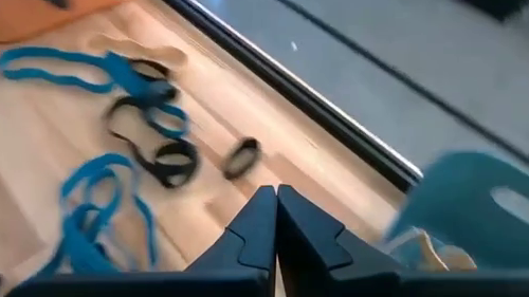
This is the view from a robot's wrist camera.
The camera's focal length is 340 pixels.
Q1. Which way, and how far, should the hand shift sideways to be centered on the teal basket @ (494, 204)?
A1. right by 0.208 m

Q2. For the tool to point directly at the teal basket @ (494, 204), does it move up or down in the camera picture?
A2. down

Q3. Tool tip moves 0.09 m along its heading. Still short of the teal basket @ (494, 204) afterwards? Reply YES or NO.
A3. YES

